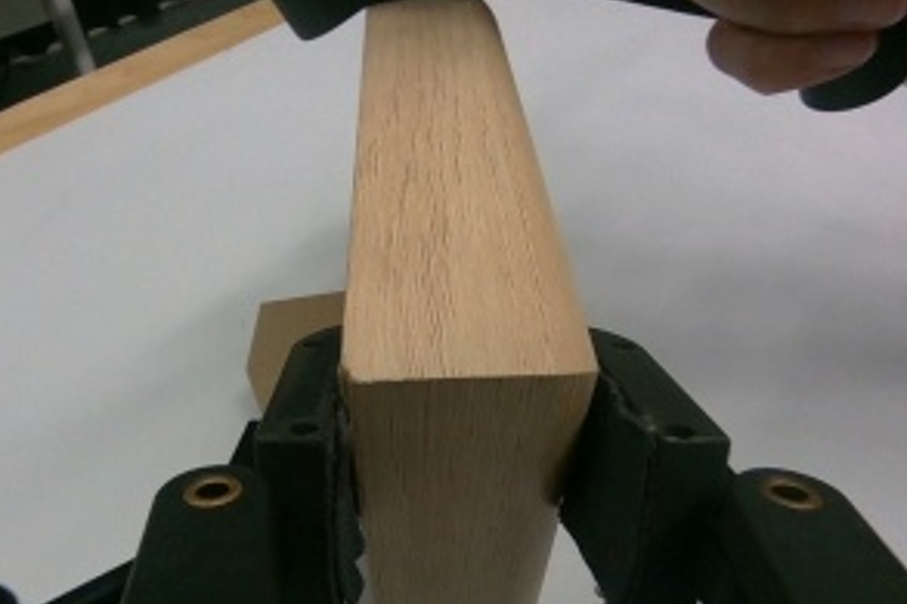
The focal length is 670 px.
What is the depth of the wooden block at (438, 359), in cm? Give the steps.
Real span ≈ 2.7 cm
Edge pixels: (346, 371), (585, 341)
Span in the image = √((585 - 346)² + (371 - 341)²) = 241 px
Depth = focal length · real span / span in the image = 670 · 2.7 / 241 = 7.5 cm
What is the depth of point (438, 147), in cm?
9.9
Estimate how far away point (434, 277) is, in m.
0.082
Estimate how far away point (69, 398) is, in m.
0.232
